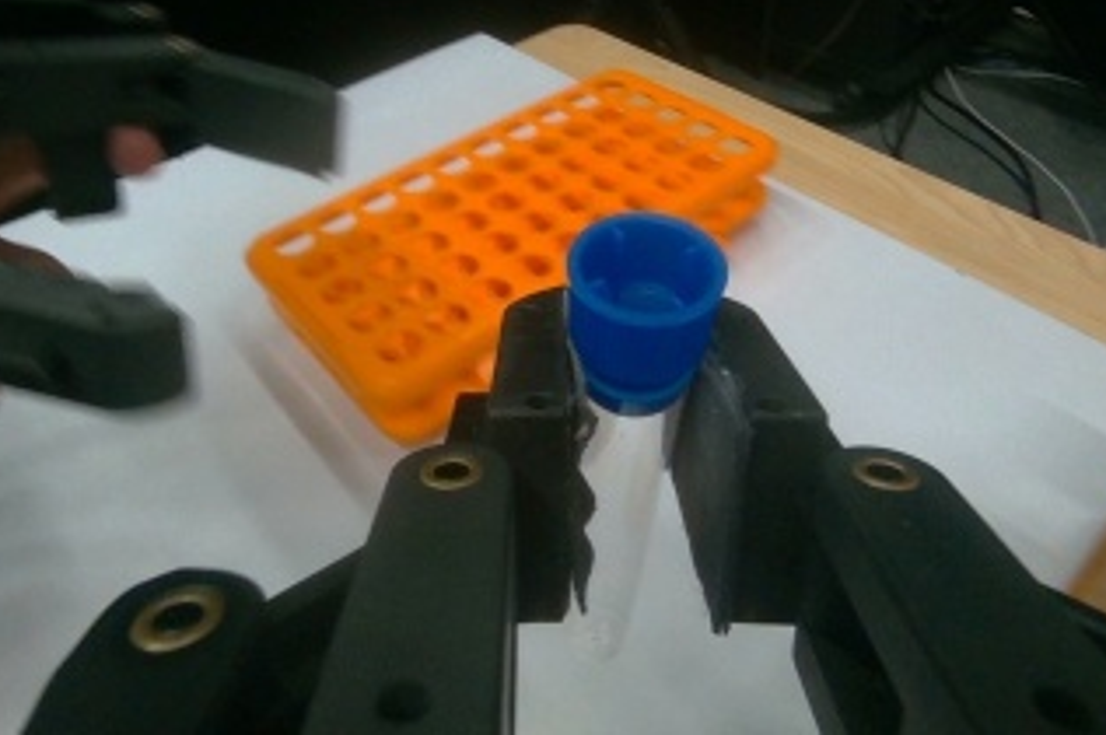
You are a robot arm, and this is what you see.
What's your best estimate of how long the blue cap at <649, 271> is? 0.019 metres
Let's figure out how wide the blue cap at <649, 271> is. 0.013 metres
